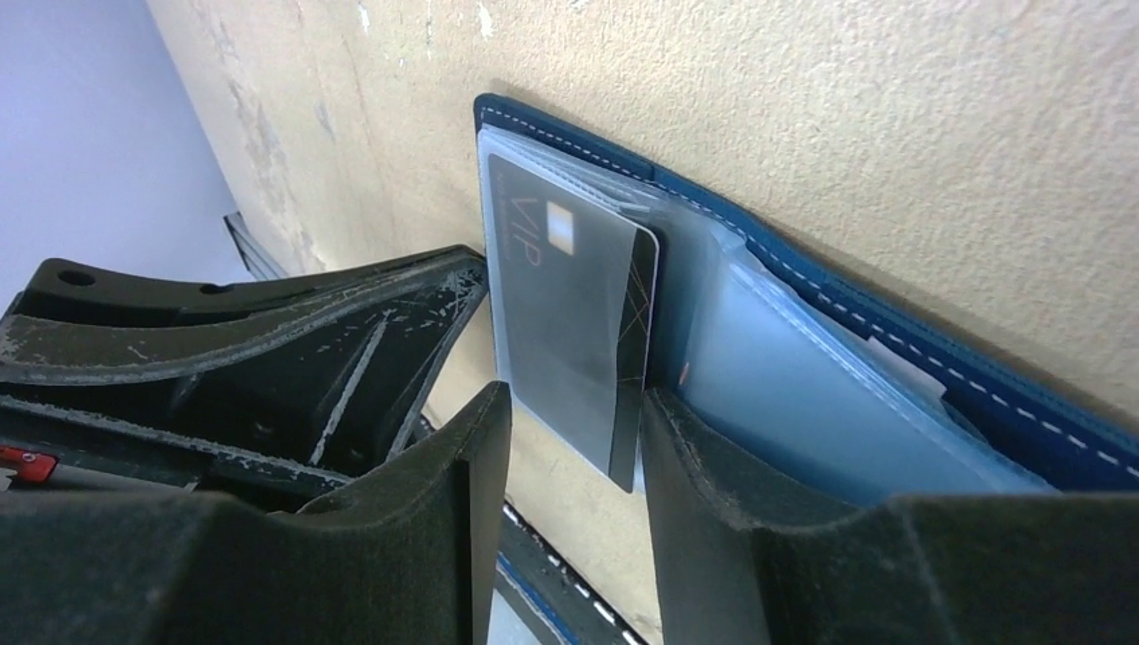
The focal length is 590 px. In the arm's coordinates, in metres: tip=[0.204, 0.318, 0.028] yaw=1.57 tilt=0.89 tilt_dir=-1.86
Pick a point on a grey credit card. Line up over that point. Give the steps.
Grey credit card: pixel (571, 255)
Spot straight below the gripper: (594, 379)
Gap right in the picture ≈ -0.008 m
Gap up in the picture ≈ 0.034 m
Picture right, in the arm's axes = (cos(yaw), sin(yaw)) = (cos(1.57), sin(1.57)) = (0.001, 1.000)
Picture up, in the arm's axes = (-sin(yaw), cos(yaw)) = (-1.000, 0.001)
Move = gap right · picture right + gap up · picture up = -0.008 · (0.001, 1.000) + 0.034 · (-1.000, 0.001) = (-0.034, -0.008) m
New position = tip + move = (0.204, 0.318) + (-0.034, -0.008) = (0.170, 0.310) m
Distance to move = √((-0.034)² + (-0.008)²) = 0.035 m
Lined up before moving (within 0.02 m)? 0.035 ≥ 0.02, so no
